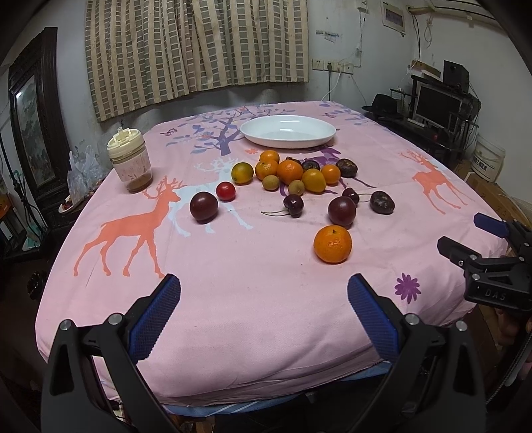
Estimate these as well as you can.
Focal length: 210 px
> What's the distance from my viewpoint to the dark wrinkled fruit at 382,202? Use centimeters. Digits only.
27.2
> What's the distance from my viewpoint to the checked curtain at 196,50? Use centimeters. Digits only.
84.0
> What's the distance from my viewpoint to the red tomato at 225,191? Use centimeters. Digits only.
31.3
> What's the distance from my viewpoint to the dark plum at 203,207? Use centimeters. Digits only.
27.2
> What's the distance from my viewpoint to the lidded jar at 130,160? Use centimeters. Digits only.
32.0
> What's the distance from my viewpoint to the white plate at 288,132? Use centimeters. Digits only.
55.5
